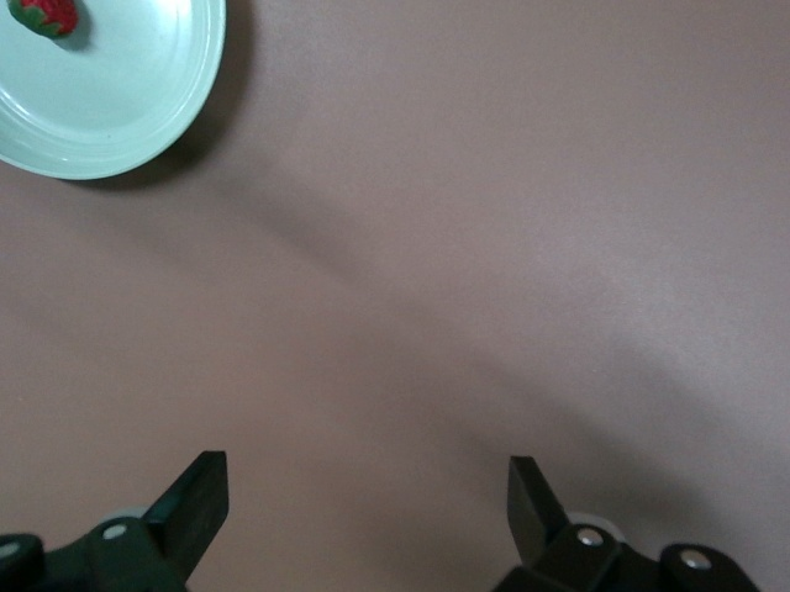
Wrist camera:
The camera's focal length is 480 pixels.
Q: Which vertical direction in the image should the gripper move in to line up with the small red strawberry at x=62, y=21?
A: up
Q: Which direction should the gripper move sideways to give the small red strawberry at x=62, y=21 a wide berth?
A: right
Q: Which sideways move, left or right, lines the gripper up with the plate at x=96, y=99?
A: left
